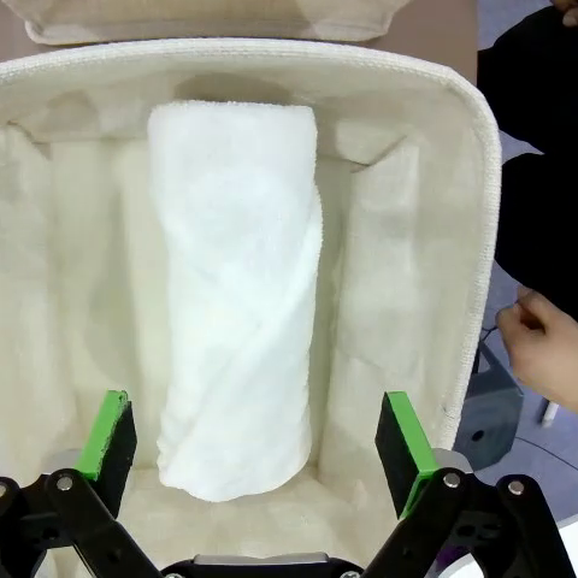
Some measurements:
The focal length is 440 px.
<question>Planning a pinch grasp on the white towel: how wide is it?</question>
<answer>69 mm</answer>
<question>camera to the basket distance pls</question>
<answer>164 mm</answer>
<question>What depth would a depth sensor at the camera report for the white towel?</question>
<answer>186 mm</answer>
